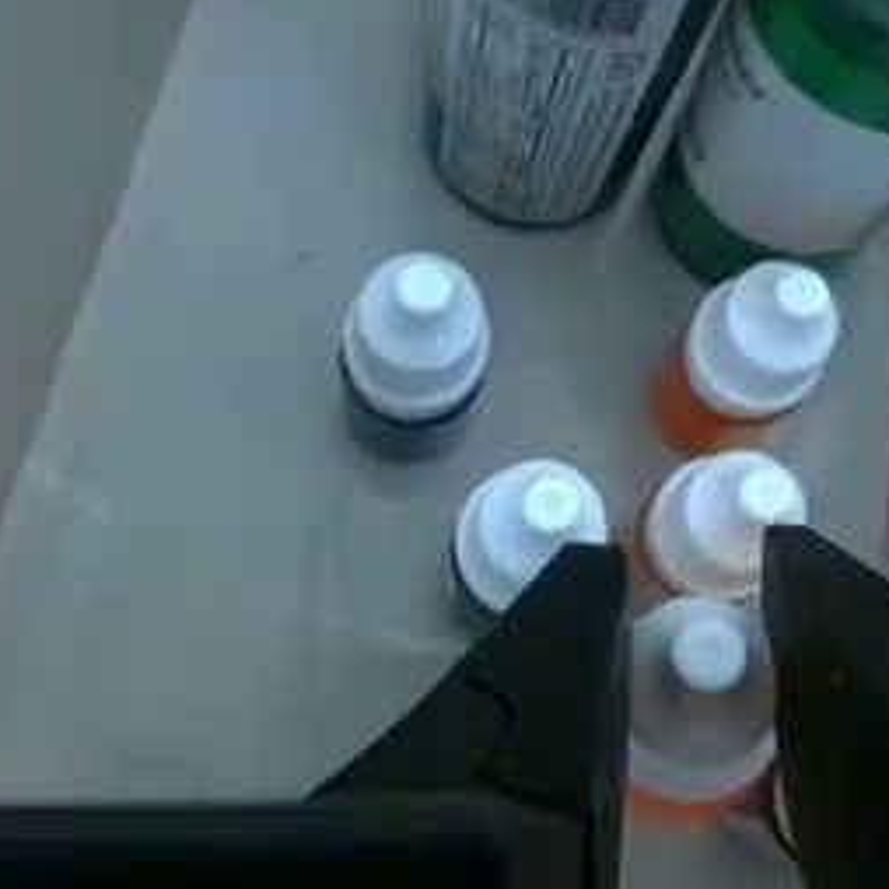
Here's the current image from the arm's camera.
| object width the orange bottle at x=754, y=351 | 1.6 cm |
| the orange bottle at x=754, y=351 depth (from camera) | 13.3 cm |
